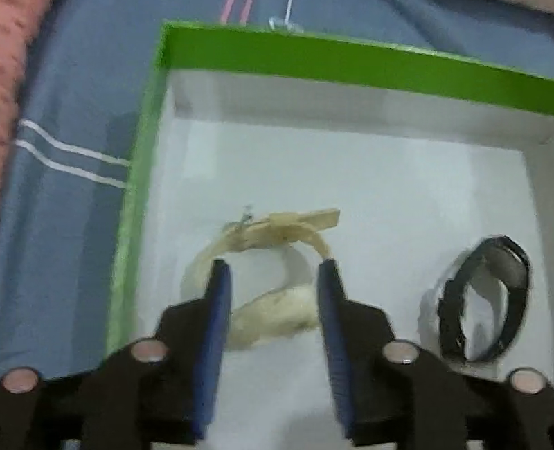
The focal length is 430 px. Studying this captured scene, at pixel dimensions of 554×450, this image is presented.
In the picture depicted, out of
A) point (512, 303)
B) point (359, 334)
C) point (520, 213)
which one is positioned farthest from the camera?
point (520, 213)

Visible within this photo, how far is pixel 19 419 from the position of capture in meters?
0.06

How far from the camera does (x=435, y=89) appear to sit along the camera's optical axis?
22.4 cm

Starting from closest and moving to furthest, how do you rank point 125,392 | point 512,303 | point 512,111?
point 125,392
point 512,303
point 512,111

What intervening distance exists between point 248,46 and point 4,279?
18.1cm

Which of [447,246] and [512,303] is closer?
[512,303]

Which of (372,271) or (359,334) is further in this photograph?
(372,271)

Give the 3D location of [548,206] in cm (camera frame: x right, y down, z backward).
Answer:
(19.5, -0.7, -26.2)

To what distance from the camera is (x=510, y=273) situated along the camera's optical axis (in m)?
0.22

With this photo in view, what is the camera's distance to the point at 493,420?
0.07 m

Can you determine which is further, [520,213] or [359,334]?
[520,213]

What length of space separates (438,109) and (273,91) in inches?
4.05

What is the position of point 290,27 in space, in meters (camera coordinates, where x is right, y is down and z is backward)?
(0.010, -0.142, -0.284)

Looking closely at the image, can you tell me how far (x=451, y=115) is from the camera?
0.25m

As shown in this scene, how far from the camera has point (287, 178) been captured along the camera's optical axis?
24.6 cm

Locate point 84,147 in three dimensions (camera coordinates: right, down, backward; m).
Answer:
(-0.116, -0.044, -0.235)

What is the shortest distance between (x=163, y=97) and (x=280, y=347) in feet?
0.46

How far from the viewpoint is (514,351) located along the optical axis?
23.1 centimetres

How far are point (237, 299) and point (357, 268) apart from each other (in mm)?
69

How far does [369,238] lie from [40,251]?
18.7 centimetres

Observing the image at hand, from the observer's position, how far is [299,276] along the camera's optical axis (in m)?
0.23

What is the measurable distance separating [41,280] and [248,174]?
133 mm

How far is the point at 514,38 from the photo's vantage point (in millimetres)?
321
